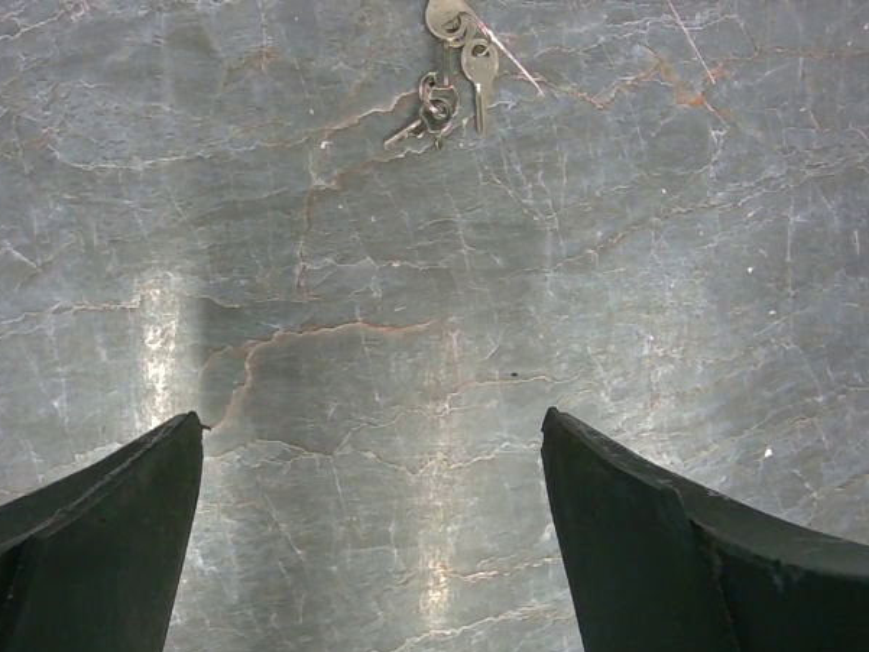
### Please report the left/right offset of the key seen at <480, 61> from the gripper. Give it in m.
right 0.046

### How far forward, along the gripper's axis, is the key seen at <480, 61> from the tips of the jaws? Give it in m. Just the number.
0.189

